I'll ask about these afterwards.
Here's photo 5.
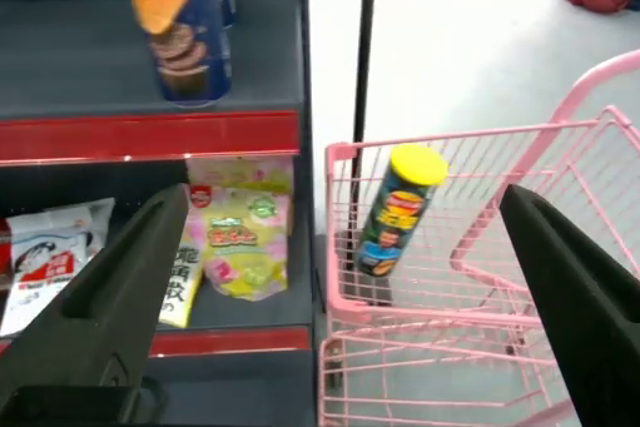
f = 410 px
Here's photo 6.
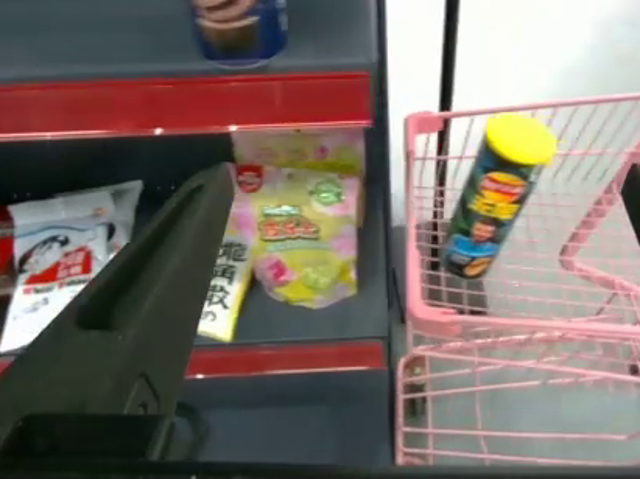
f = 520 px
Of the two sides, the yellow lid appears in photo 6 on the right.
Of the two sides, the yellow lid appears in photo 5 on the right.
